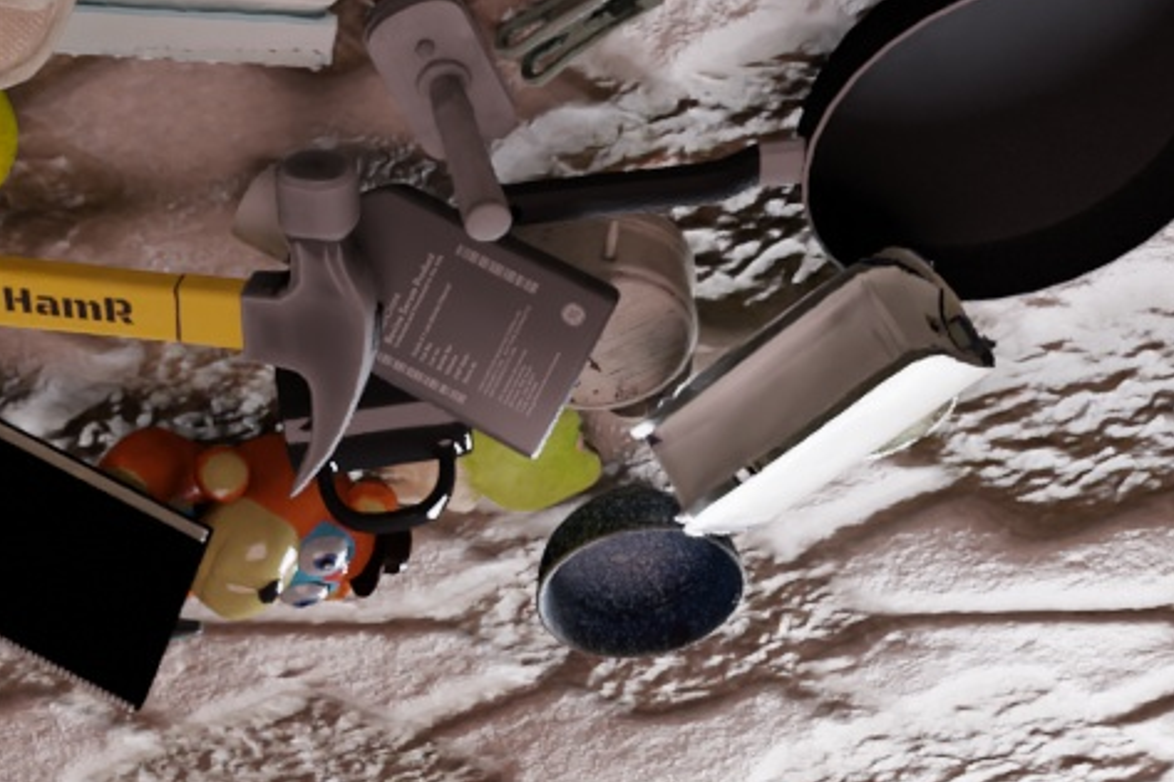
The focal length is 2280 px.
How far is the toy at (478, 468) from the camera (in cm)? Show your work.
Endpoints: (395, 501), (591, 447)
Actual span ≈ 10.6 cm
Span in the image = sqrt((591 - 395)^2 + (501 - 447)^2) = 203 px
Distance from the camera = focal length * actual span / span in the image = 2280 * 10.6 / 203 = 119.1 cm
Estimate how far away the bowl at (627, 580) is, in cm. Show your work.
Endpoints: (537, 571), (744, 572)
Actual span ≈ 11.3 cm
Span in the image = sqrt((744 - 537)^2 + (572 - 571)^2) = 207 px
Distance from the camera = focal length * actual span / span in the image = 2280 * 11.3 / 207 = 124.5 cm
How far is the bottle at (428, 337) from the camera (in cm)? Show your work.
Endpoints: (240, 301), (617, 301)
Actual span ≈ 17.4 cm
Span in the image = 617 - 240 = 377 px
Distance from the camera = focal length * actual span / span in the image = 2280 * 17.4 / 377 = 105.2 cm
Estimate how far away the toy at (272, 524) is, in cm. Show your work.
Endpoints: (100, 468), (387, 484)
Actual span ≈ 14.9 cm
Span in the image = sqrt((387 - 100)^2 + (484 - 468)^2) = 287 px
Distance from the camera = focal length * actual span / span in the image = 2280 * 14.9 / 287 = 118.4 cm
